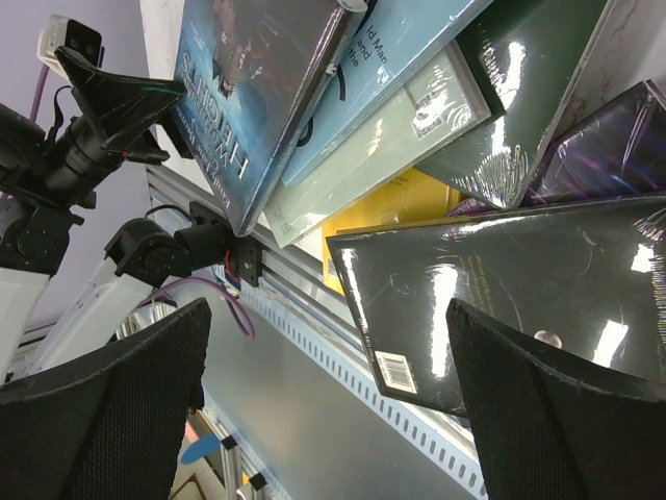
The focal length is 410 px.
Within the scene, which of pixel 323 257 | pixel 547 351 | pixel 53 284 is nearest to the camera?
pixel 547 351

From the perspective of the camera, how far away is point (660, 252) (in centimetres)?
17.1

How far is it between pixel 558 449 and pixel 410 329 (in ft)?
0.716

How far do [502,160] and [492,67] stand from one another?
0.049 meters

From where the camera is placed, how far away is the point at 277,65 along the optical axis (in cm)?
24.0

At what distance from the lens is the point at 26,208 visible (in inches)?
15.46

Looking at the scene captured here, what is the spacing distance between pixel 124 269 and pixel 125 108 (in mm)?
217

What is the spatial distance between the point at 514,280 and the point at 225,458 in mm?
828

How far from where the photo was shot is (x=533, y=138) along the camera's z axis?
0.207 m

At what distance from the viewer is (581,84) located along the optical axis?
0.220 m

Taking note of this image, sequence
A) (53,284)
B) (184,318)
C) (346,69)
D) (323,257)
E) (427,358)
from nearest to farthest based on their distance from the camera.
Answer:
1. (184,318)
2. (346,69)
3. (427,358)
4. (323,257)
5. (53,284)

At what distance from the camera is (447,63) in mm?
207

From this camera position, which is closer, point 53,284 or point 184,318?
point 184,318

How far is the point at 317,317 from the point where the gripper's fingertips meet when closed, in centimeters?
33.7

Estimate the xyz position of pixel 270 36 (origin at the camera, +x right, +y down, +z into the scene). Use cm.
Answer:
(-3.6, -12.6, 23.7)

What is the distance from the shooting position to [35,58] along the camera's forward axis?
627 millimetres

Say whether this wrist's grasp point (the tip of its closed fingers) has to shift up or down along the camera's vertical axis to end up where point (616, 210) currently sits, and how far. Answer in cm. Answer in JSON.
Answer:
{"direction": "up", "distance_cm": 3.8}

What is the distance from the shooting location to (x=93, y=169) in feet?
1.255

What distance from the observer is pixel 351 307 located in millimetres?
330

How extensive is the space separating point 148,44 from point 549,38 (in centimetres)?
63.6

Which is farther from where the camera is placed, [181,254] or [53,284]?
[53,284]

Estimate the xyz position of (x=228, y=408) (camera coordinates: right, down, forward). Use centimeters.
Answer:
(-20.9, 32.2, 82.5)

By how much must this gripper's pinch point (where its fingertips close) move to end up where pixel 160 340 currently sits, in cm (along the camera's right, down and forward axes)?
(-4.3, 0.3, -4.3)

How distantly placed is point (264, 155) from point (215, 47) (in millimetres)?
86

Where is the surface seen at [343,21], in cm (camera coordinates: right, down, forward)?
(0.6, -11.3, 19.9)

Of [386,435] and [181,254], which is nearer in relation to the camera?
[386,435]

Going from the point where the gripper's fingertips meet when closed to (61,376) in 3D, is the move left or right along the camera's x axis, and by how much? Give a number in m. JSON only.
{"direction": "left", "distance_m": 0.052}
